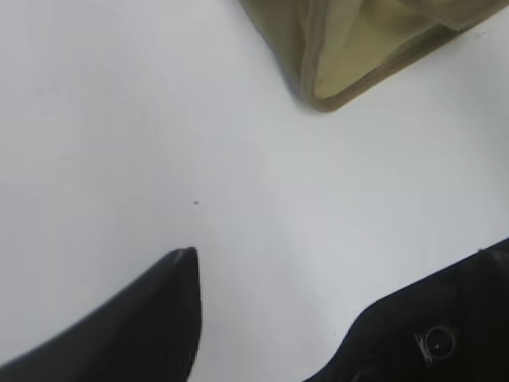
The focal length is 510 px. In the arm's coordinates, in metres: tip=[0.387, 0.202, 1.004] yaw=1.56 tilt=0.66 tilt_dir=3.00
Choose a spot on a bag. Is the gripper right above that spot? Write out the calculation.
Bag: pixel (357, 9)
Where the gripper would land: (295, 303)
Gap right in the image ≈ 0.031 m
Gap up in the image ≈ 0.182 m
Image right, in the arm's axes = (cos(yaw), sin(yaw)) = (cos(1.56), sin(1.56)) = (0.011, 1.000)
Image up, in the arm's axes = (-sin(yaw), cos(yaw)) = (-1.000, 0.011)
Move = gap right * image right + gap up * image up = 0.031 * (0.011, 1.000) + 0.182 * (-1.000, 0.011) = (-0.182, 0.033) m
New position = tip + move = (0.387, 0.202) + (-0.182, 0.033) = (0.205, 0.235) m
Length of the move = sqrt((-0.182)^2 + 0.033^2) = 0.185 m
Lined up (within 0.02 m)? 0.185 >= 0.02, so no
